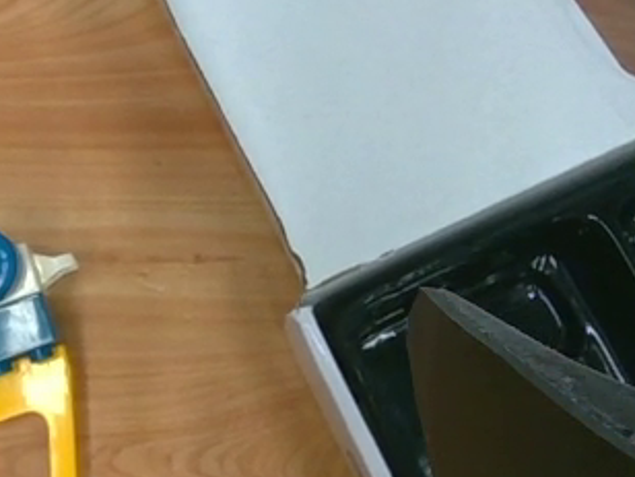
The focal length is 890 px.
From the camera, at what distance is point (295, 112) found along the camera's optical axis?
12.94 inches

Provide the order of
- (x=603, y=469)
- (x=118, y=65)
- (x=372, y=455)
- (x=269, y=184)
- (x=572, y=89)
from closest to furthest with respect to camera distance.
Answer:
(x=603, y=469) < (x=372, y=455) < (x=269, y=184) < (x=572, y=89) < (x=118, y=65)

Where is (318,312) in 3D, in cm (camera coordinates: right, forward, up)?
(-0.1, 31.0, -2.5)

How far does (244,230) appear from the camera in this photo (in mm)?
375

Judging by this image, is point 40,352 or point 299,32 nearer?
point 40,352

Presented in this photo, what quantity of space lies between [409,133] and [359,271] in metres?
0.054

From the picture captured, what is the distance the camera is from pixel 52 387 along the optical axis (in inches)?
12.73

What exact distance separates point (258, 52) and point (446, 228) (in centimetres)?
9.4

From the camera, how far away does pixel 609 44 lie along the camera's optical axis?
35.1 centimetres

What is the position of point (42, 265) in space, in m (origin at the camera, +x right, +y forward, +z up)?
(-0.102, 0.321, -0.010)

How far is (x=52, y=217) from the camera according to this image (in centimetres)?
36.6

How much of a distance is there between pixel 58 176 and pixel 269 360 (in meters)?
0.118

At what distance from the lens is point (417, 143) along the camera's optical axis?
0.329 meters

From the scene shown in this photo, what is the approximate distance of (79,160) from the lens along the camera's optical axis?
37.4cm

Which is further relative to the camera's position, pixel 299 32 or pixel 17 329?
pixel 299 32

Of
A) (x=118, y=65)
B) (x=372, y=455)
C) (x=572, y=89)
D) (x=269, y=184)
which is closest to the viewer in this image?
(x=372, y=455)

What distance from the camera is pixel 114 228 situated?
0.369 metres

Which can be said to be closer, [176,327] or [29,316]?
[29,316]

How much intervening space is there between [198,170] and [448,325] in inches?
10.08

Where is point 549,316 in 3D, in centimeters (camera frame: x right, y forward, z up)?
(8.2, 34.3, -2.8)

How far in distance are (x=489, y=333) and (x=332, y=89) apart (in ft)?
0.717

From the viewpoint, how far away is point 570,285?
0.343 metres

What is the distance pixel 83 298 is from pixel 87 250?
0.020 m
